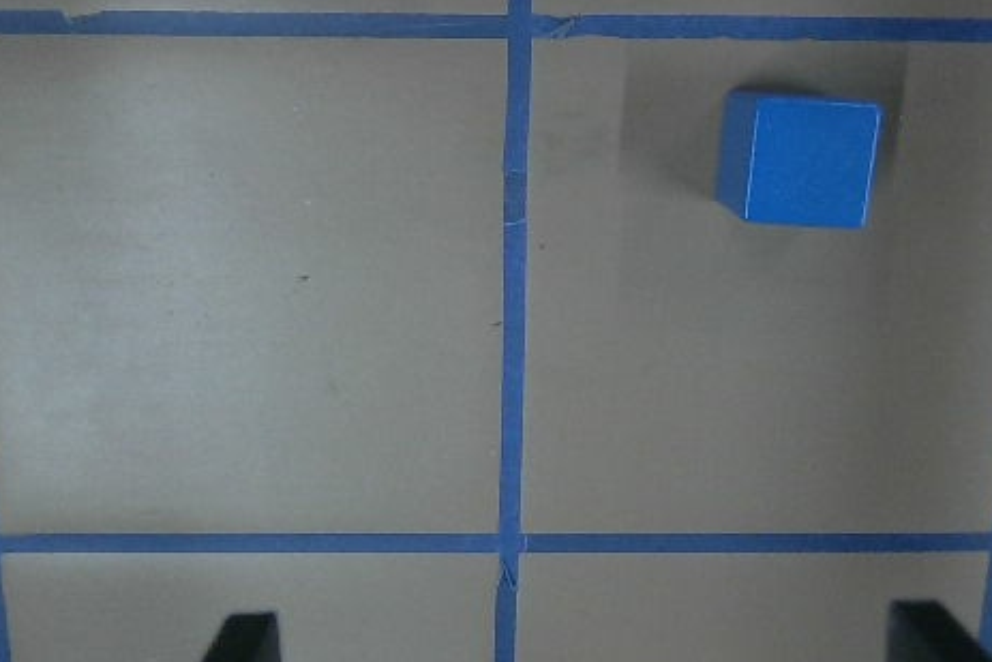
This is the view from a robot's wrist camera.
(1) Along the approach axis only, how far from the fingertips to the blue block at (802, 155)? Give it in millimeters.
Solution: 238
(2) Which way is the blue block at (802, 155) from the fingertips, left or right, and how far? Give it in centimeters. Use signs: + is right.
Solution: 10.3
